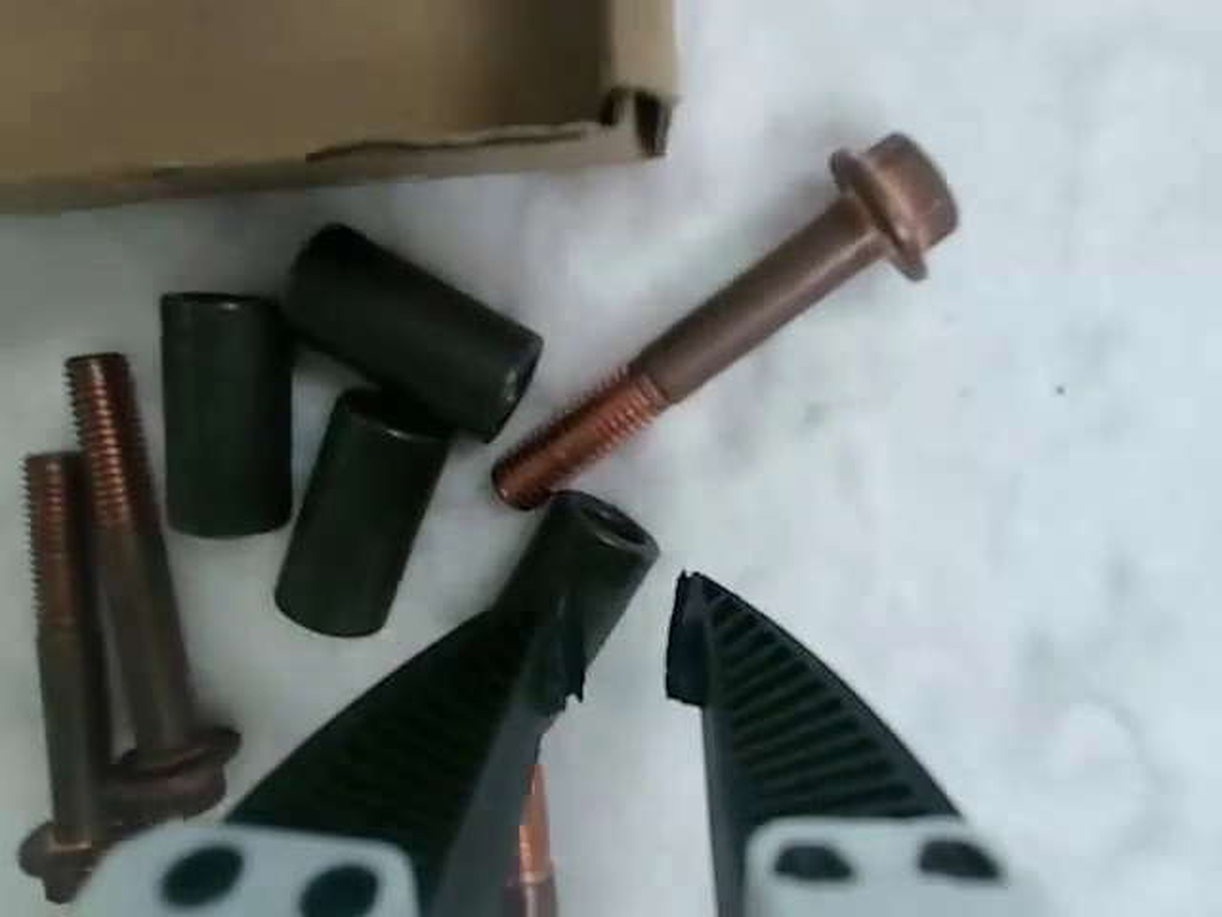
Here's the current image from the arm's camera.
true distance the sleeves at (411, 327) to the bolts at (766, 316) = 5.0 centimeters
the sleeves max extent = 3.6 centimeters
grip width for the sleeves = 1.7 centimeters
